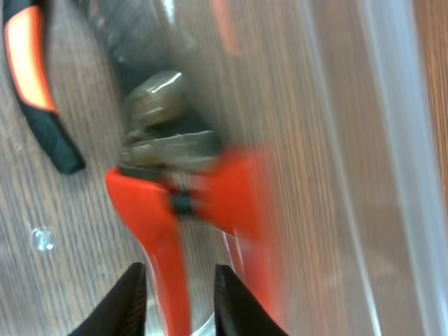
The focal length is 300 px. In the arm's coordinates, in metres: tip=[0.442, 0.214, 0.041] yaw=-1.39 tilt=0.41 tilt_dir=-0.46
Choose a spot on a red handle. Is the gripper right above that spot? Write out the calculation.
Red handle: pixel (138, 195)
Going straight down, the gripper lands at: (158, 239)
Gap right in the image ≈ -0.009 m
Gap up in the image ≈ 0.020 m
Image right, in the arm's axes = (cos(yaw), sin(yaw)) = (cos(-1.39), sin(-1.39)) = (0.180, -0.984)
Image up, in the arm's axes = (-sin(yaw), cos(yaw)) = (0.984, 0.180)
Move = gap right × image right + gap up × image up = -0.009 × (0.180, -0.984) + 0.020 × (0.984, 0.180) = (0.018, 0.012) m
Goal = tip + move = (0.442, 0.214) + (0.018, 0.012) = (0.460, 0.226) m
Distance to move = √(0.018² + 0.012²) = 0.022 m
Lined up (within 0.02 m)? 0.022 ≥ 0.02, so no
